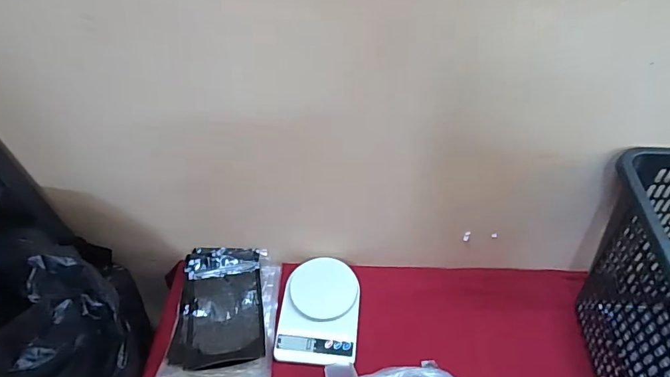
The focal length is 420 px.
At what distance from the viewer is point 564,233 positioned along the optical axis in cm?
67.8

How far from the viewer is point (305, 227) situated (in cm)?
75.5

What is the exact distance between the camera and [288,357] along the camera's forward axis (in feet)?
2.167

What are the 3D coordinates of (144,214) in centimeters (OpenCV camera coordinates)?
(-32.2, 4.5, 72.5)

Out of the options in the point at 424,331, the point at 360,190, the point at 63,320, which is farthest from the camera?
the point at 424,331

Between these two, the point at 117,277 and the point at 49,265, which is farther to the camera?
the point at 117,277

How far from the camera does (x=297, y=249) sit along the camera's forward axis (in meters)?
0.770

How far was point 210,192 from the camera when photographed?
28.93 inches

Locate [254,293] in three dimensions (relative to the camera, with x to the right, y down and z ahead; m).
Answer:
(-0.135, 0.179, 0.713)

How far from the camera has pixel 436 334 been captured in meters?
0.791

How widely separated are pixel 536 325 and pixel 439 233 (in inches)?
8.75

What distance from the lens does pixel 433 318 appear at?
31.62 inches

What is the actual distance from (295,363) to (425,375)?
22.0cm

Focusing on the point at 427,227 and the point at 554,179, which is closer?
the point at 554,179

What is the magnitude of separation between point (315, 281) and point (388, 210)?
177 millimetres

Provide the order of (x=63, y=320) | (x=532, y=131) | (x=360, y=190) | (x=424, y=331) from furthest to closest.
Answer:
(x=424, y=331) > (x=360, y=190) > (x=532, y=131) > (x=63, y=320)

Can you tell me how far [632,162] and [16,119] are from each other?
0.799m

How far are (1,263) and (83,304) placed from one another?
0.109m

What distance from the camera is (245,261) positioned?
2.450ft

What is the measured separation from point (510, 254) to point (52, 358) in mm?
687

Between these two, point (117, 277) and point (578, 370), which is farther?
point (117, 277)

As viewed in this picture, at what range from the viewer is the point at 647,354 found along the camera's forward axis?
47.1cm

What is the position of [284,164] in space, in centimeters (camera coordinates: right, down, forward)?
(-8.5, -4.0, 72.2)
